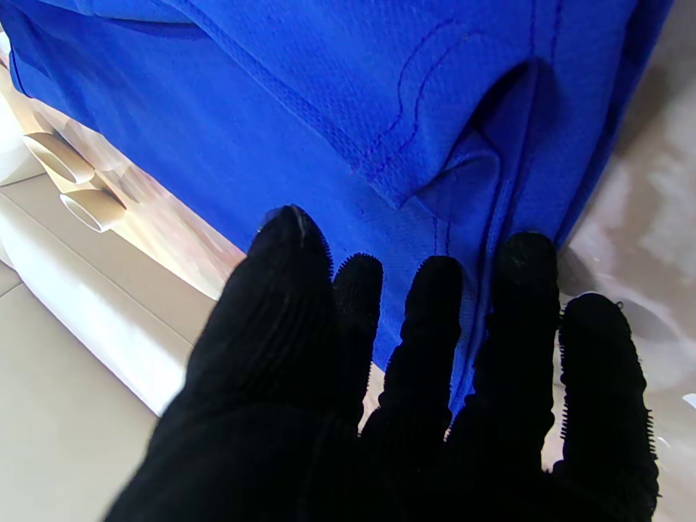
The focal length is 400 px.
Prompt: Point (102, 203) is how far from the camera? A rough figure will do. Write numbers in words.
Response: Sixty-six centimetres

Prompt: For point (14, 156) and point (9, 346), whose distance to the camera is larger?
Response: Point (14, 156)

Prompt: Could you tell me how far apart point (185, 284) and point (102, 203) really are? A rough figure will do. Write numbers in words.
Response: Twenty-two centimetres

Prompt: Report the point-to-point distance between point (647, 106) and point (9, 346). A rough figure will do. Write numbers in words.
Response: Sixty-six centimetres

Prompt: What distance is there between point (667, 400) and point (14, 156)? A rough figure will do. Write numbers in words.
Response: Ninety-two centimetres

